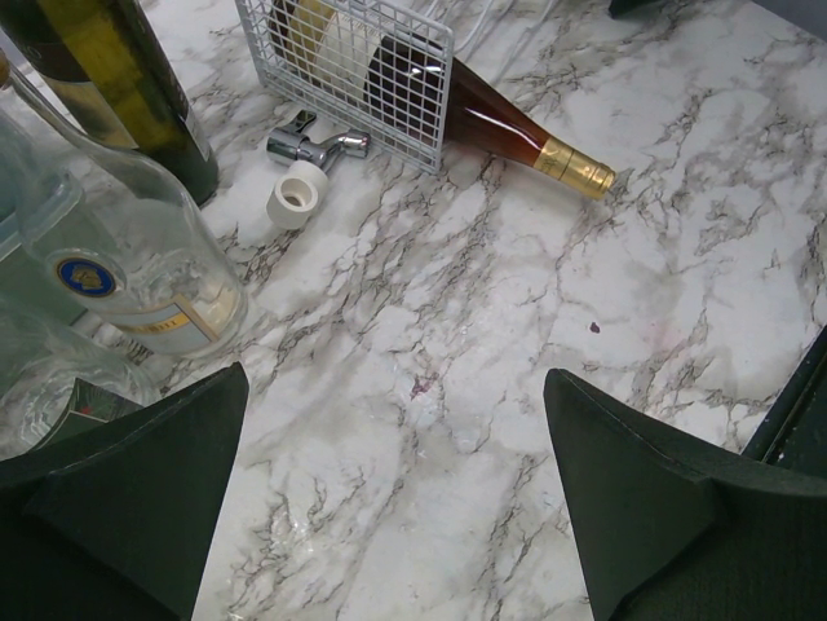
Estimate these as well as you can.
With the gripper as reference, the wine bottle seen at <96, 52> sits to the left.
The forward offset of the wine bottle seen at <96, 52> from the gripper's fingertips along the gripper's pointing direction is 9.0 in.
